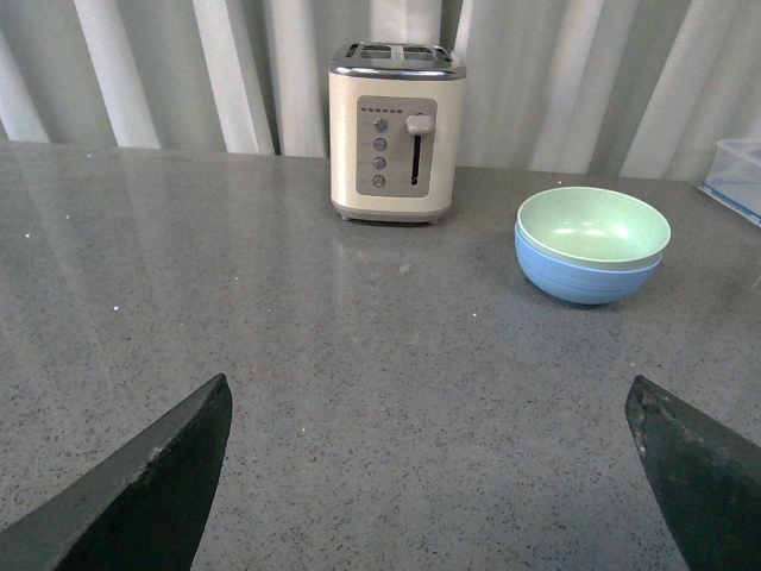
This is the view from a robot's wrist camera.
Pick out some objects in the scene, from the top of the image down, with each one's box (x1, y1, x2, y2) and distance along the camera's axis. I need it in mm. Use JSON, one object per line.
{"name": "white curtain", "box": [0, 0, 761, 182], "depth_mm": 713}
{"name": "cream toaster", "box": [329, 43, 466, 222], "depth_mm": 493}
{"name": "clear plastic container", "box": [699, 139, 761, 226], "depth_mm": 676}
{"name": "green plastic bowl", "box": [517, 187, 671, 270], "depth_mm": 504}
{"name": "blue plastic bowl", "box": [515, 224, 662, 305], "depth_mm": 418}

